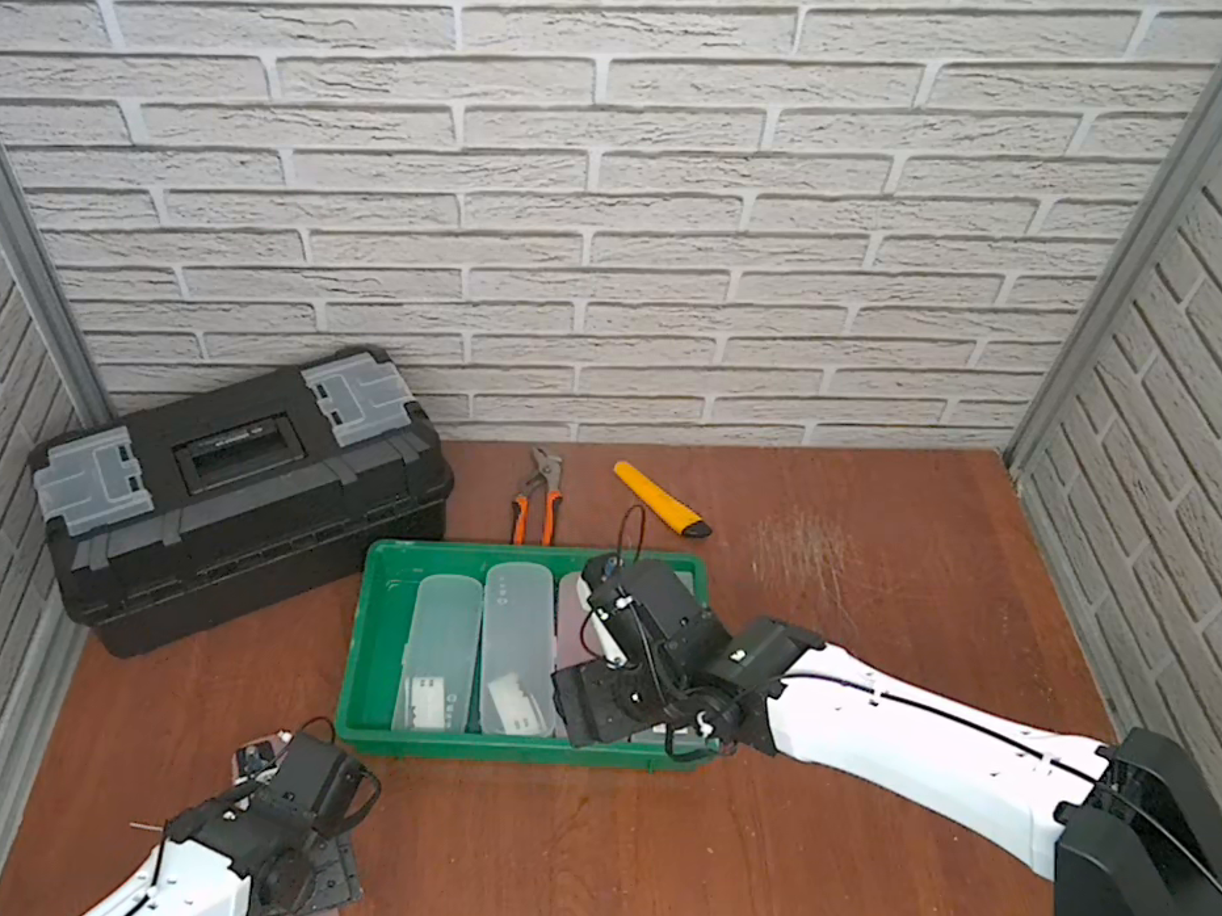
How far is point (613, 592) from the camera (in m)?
0.68
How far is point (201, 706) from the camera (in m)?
1.00
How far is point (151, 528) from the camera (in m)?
0.93
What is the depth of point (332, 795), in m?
0.71
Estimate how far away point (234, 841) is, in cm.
61.1
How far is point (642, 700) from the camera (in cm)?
72.8
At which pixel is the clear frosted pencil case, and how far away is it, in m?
(433, 693), 0.980 m
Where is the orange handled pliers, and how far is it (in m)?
(550, 466), 1.205 m
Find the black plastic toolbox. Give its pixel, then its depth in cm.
(152, 519), 92.8 cm
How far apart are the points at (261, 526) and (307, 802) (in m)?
0.35
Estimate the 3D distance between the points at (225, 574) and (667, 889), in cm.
53.5
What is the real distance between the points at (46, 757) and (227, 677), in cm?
19.0
